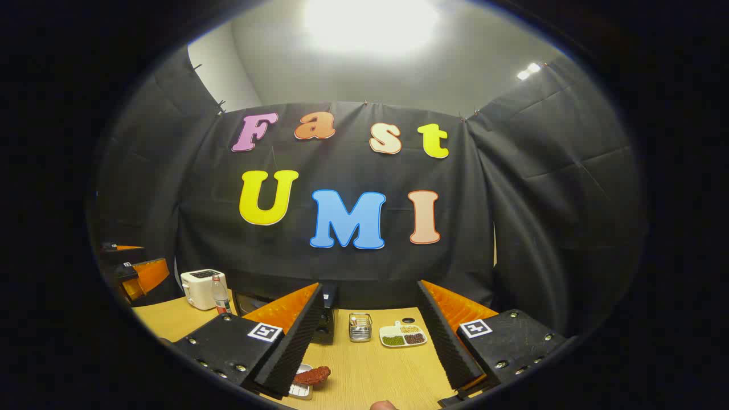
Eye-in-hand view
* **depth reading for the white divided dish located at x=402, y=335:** 474 mm
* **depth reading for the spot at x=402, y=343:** 422 mm
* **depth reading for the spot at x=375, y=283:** 803 mm
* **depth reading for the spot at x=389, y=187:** 944 mm
